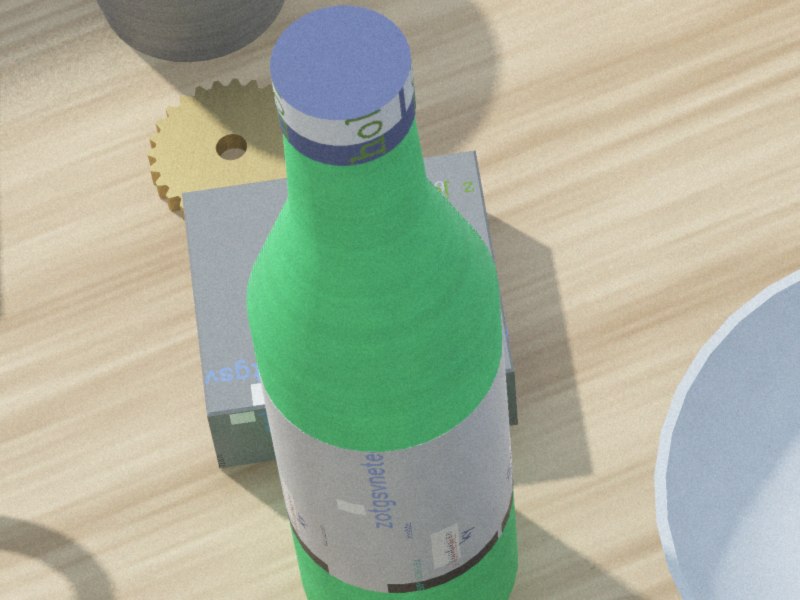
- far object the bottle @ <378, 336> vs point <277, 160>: point <277, 160>
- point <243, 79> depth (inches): 37.3
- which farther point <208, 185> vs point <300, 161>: point <208, 185>
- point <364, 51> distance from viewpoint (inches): 26.1
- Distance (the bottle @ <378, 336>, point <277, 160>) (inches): 8.5
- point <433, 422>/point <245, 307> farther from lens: point <245, 307>
